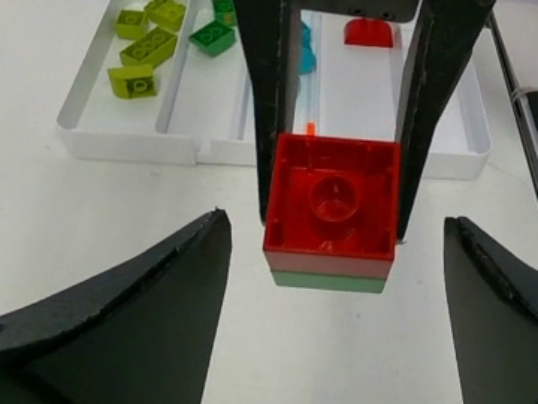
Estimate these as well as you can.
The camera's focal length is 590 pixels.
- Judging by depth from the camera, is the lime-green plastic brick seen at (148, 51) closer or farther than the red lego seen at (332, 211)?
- Farther.
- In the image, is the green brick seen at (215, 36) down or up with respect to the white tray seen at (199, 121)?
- Up.
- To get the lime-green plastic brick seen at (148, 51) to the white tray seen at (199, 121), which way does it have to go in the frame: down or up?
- Down.
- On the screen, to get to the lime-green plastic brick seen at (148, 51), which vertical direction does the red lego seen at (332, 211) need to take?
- Up.
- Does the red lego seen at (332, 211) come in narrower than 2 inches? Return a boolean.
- True
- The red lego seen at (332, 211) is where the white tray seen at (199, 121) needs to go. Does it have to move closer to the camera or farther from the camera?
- Closer.
